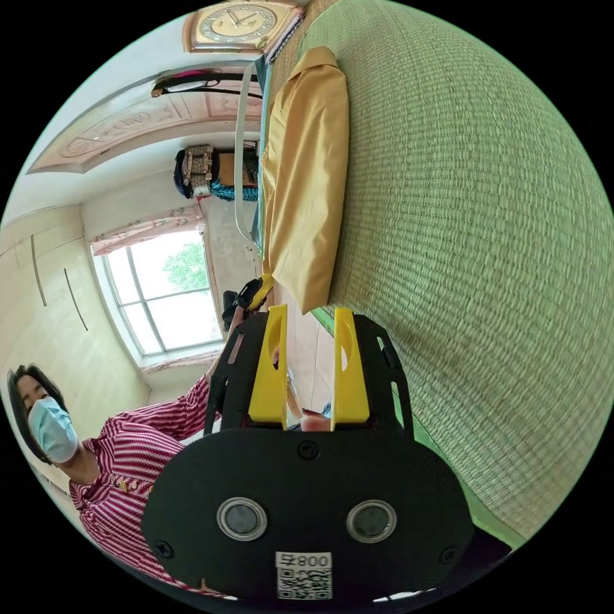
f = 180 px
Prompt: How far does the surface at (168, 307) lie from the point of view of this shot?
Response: Roughly 305.6 cm.

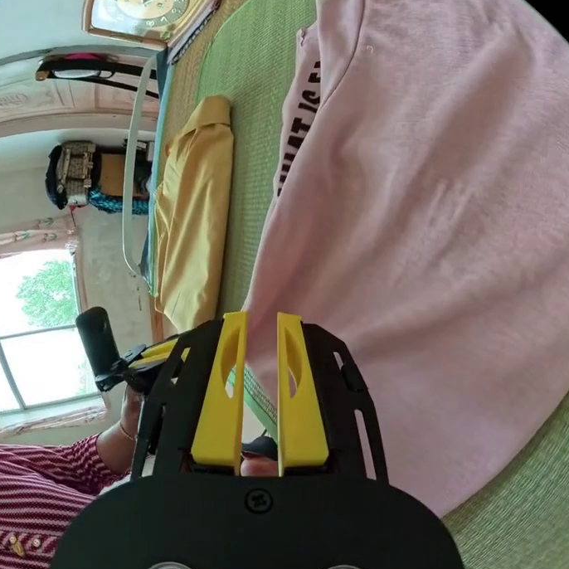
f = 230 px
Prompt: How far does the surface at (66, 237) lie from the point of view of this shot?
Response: Roughly 215.4 cm.

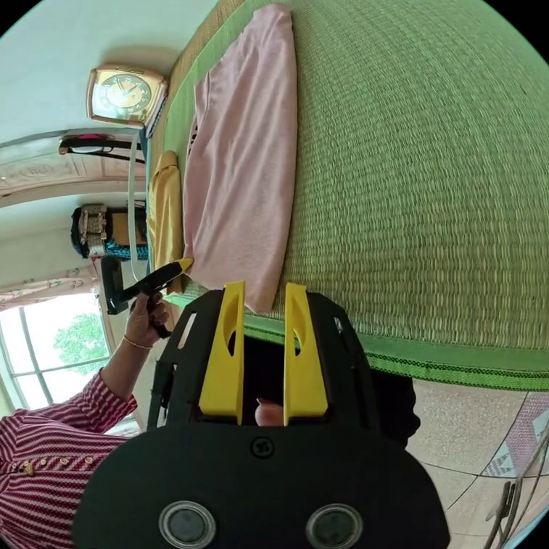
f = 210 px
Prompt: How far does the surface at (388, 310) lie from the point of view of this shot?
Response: Roughly 17.2 cm.

